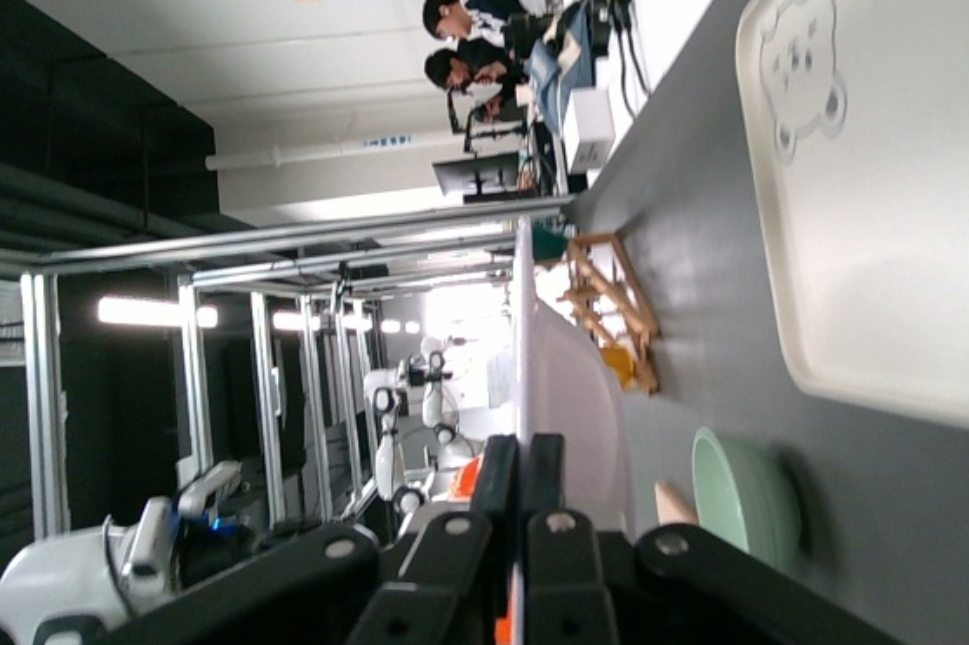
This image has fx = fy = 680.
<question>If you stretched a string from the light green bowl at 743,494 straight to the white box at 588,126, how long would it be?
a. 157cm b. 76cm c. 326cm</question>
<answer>b. 76cm</answer>
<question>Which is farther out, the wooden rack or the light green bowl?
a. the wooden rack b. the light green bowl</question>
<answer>a. the wooden rack</answer>
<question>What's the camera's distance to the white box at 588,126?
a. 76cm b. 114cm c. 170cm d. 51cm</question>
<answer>b. 114cm</answer>
